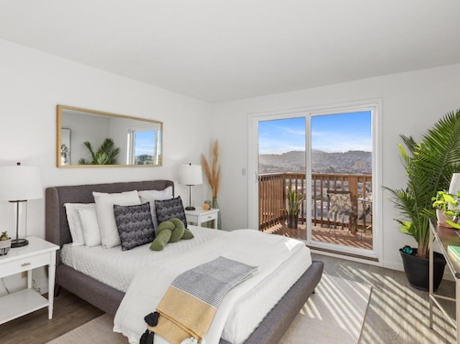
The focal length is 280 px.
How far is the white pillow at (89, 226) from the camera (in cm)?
277.0
